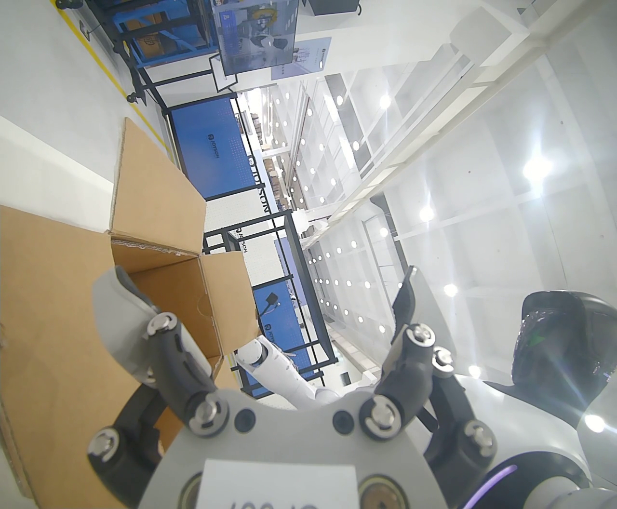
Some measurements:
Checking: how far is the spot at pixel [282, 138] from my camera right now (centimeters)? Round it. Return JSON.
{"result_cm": 549}
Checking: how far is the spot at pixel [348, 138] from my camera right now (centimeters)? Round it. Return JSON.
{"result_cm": 539}
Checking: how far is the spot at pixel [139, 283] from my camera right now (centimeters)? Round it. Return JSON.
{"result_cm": 48}
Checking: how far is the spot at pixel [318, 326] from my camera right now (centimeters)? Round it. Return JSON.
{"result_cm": 121}
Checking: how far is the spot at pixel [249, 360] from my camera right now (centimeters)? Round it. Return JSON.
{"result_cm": 71}
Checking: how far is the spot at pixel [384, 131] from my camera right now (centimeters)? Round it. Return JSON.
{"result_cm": 486}
